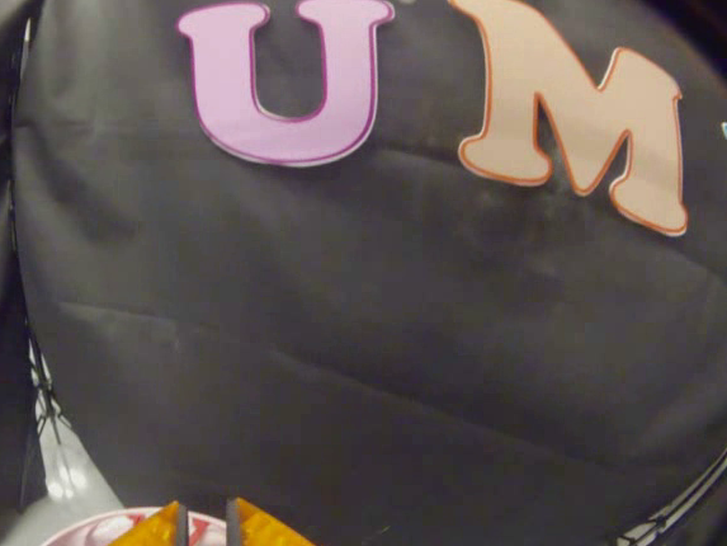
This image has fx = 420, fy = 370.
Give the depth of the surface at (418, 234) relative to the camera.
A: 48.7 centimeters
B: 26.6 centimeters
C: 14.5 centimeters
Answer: A
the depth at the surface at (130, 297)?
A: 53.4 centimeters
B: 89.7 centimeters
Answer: A
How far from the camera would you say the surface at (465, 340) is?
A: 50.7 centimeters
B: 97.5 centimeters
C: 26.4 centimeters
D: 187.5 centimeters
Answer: A
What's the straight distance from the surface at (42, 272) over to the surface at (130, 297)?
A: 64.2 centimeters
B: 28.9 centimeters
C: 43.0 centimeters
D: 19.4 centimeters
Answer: D
